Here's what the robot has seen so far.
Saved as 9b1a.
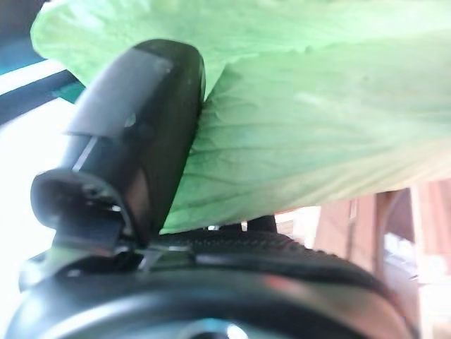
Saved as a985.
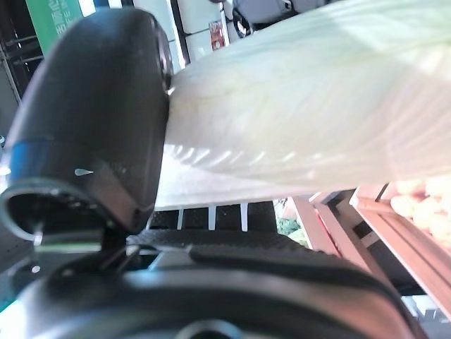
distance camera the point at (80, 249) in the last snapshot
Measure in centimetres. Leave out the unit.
5.2
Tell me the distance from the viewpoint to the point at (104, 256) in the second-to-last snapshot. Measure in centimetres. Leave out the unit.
5.0
